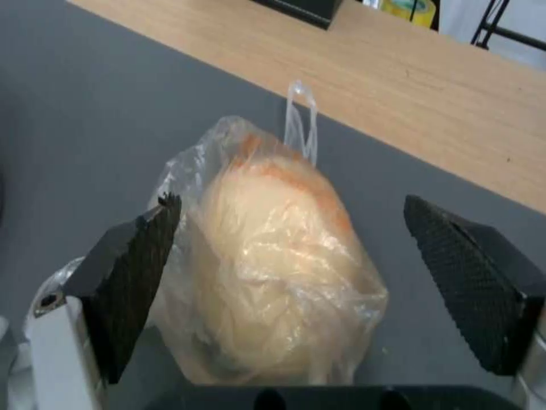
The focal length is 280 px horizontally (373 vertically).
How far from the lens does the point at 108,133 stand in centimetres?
18.2

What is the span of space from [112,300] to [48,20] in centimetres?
26.8

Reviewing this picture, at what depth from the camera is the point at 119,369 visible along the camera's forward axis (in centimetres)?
7.6

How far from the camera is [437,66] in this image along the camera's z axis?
0.309 metres

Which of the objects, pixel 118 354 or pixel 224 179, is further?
pixel 224 179

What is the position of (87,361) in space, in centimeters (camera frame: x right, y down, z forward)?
(-4.4, 2.8, 6.5)

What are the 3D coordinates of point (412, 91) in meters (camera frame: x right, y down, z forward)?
(0.136, -0.083, 0.272)

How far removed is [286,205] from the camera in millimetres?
99

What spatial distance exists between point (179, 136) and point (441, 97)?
250 millimetres

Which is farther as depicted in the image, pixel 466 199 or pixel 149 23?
pixel 149 23

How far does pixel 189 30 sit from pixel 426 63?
25.9 centimetres

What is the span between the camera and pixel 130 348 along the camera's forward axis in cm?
8.4

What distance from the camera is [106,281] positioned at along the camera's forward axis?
2.90 inches

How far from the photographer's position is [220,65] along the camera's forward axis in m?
0.248

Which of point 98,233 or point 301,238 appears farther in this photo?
point 98,233

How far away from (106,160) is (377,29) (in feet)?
1.054

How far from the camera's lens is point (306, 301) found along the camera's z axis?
0.095 m
